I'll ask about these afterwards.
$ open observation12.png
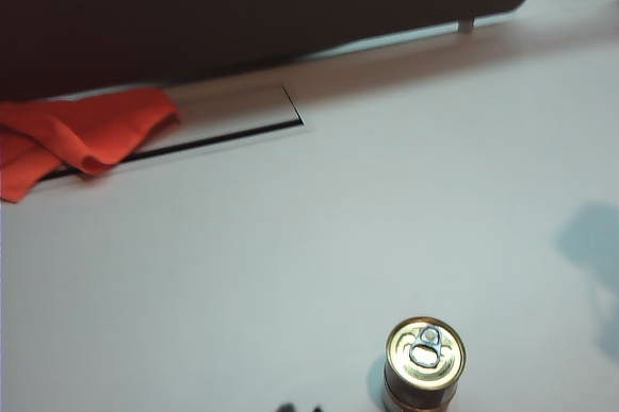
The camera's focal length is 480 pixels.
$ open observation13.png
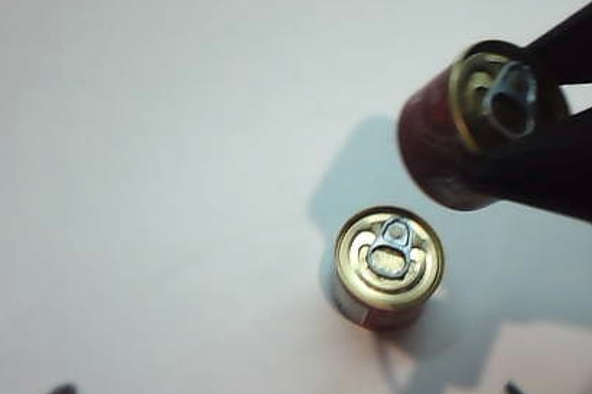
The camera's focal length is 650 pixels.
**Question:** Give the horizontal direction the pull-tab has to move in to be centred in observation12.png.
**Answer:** left

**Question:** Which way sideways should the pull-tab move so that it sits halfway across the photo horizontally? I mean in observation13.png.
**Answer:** left

